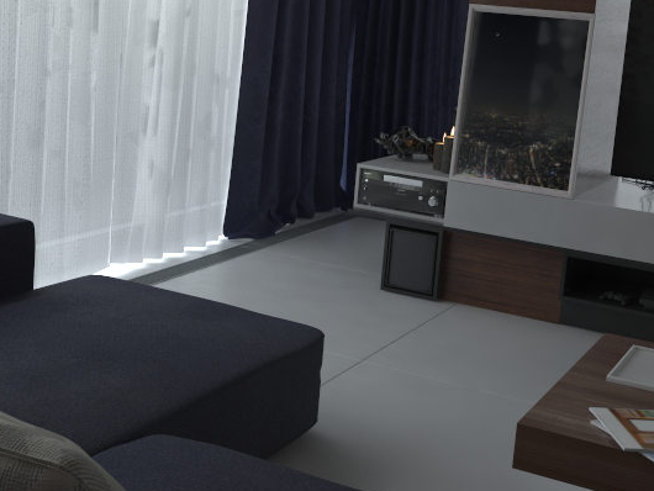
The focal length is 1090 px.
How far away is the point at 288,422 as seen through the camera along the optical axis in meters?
2.85

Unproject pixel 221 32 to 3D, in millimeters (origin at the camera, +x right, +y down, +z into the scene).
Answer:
(-469, -944, 4776)

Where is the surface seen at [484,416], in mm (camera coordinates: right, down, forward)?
(466, 502, 3286)

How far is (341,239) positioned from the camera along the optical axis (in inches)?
213

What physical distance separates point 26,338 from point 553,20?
240 cm

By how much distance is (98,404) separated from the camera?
229 cm

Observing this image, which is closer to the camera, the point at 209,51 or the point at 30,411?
the point at 30,411

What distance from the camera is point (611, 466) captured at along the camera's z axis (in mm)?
2249

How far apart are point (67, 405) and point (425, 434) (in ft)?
3.91

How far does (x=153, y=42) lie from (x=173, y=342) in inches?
77.4

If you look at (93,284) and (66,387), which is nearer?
(66,387)

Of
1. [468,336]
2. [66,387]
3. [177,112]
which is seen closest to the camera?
[66,387]

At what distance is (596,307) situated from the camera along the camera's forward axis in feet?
13.8

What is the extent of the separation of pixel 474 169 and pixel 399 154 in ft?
1.85

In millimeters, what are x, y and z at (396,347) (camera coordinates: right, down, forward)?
(243, 351, 3851)

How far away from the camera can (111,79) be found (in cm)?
422

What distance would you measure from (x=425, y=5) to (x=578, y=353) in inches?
100.0

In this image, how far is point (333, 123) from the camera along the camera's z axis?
5.87 meters

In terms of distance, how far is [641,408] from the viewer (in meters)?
2.47

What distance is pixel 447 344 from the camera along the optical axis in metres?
3.92

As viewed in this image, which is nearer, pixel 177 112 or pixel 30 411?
pixel 30 411

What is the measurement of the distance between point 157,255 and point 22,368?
2.32 meters

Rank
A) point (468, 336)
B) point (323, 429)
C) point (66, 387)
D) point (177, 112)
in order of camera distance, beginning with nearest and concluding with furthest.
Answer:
point (66, 387) → point (323, 429) → point (468, 336) → point (177, 112)
